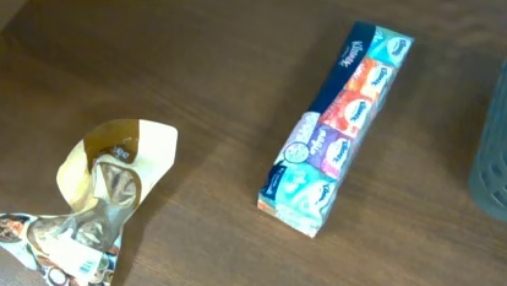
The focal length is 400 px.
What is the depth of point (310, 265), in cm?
43.2
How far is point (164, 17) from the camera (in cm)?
57.3
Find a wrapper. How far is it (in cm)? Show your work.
Pixel: (64, 246)
Opposite edges: (34, 270), (158, 124)
Apparent size = √((158 - 34)² + (270 - 124)²) = 192 px
Actual size ≈ 20.0 cm
Distance = focal length × actual size / apparent size = 400 × 20.0 / 192 = 41.7 cm
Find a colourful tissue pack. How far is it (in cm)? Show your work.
Pixel: (298, 194)
Opposite edges: (308, 110), (363, 138)
Apparent size = √((363 - 308)² + (138 - 110)²) = 62 px
Actual size ≈ 6.7 cm
Distance = focal length × actual size / apparent size = 400 × 6.7 / 62 = 43.2 cm
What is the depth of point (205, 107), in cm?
51.2
